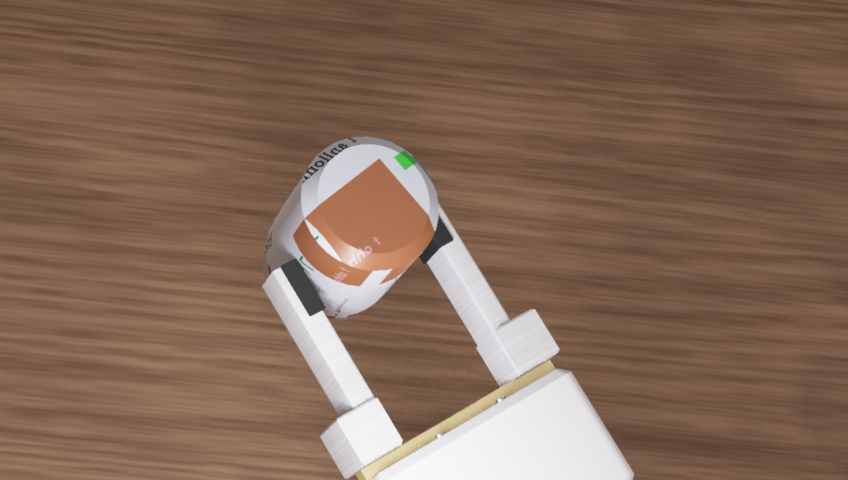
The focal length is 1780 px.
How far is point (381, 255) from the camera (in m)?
0.768
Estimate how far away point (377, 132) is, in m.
1.085
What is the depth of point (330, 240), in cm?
76.5
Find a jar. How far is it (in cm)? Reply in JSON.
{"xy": [355, 223], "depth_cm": 76.9}
